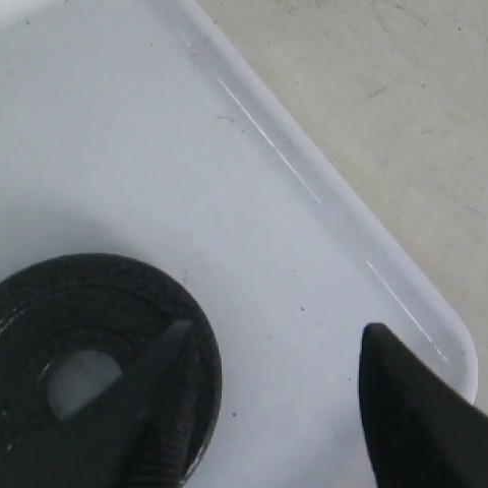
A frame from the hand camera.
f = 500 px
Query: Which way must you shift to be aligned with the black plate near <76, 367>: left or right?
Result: left
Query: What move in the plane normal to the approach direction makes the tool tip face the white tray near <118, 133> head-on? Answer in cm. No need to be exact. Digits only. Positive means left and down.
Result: (+7, -3)
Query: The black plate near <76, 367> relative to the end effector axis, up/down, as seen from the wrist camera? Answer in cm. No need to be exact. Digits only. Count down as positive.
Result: +4
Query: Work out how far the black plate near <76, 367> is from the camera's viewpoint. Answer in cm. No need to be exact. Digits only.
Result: 18
